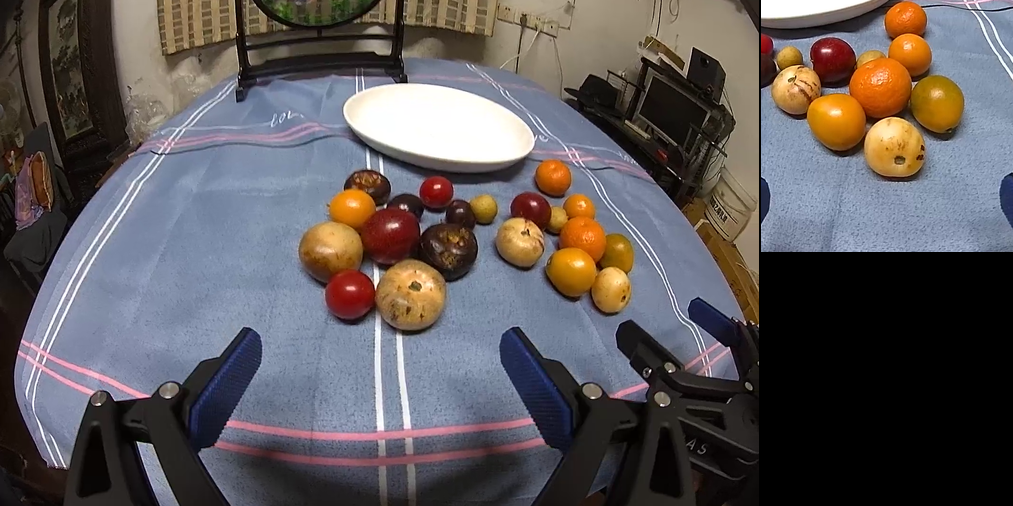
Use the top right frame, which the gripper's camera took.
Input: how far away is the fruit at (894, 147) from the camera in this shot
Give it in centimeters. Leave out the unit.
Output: 15.5
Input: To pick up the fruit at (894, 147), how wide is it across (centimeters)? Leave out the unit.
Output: 3.7
